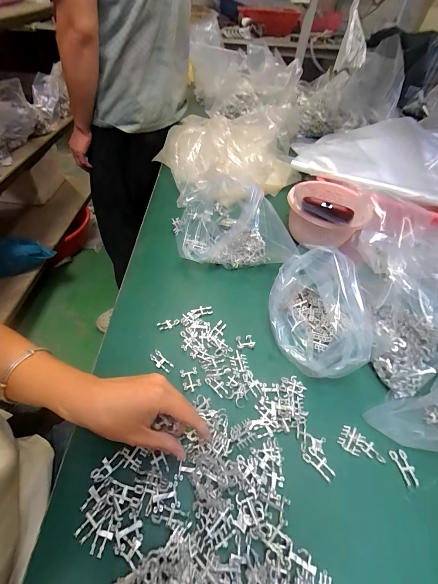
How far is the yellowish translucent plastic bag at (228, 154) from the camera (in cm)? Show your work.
Opposite edges: (155, 159), (289, 145)
True span ≈ 34.0 cm
Apparent span = sqrt((289 - 155)^2 + (159 - 145)^2) = 135 px
Focal length ≈ 280 px
Depth = focal length * true span / apparent span = 280 * 34.0 / 135 = 70.5 cm
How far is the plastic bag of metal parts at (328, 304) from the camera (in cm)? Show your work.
Opposite edges: (321, 247), (321, 378)
True span ≈ 17.5 cm
Apparent span = 378 - 247 = 131 px
Depth = focal length * true span / apparent span = 280 * 17.5 / 131 = 37.4 cm
